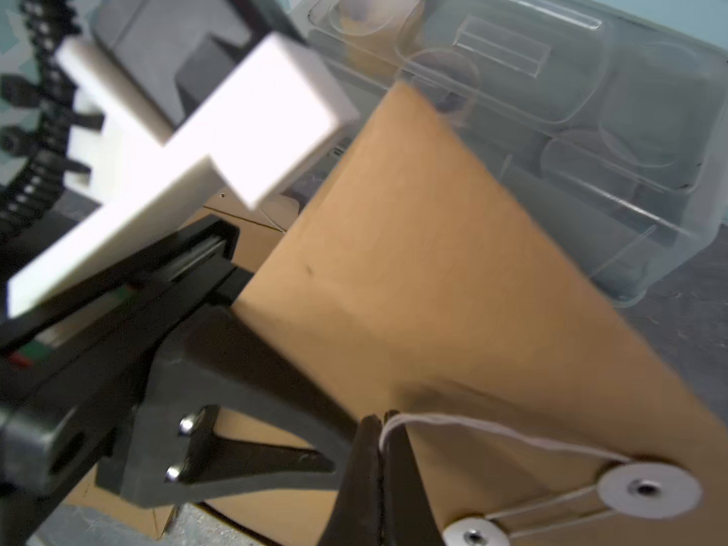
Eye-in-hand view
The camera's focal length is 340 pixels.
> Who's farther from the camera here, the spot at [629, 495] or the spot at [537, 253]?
As for the spot at [629, 495] and the spot at [537, 253], the farther away is the spot at [629, 495].
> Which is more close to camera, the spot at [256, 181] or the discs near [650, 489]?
From the camera's viewpoint, the closer of the spot at [256, 181] and the discs near [650, 489] is the spot at [256, 181].
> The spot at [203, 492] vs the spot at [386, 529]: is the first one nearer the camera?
no
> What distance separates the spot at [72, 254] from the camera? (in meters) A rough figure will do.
In camera coordinates, the spot at [72, 254] has a depth of 0.08 metres.
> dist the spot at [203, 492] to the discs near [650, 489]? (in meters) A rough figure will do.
The spot at [203, 492] and the discs near [650, 489] sit about 0.14 metres from each other.
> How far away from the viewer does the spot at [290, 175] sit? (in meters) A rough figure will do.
The range from the camera to the spot at [290, 175] is 0.07 metres.
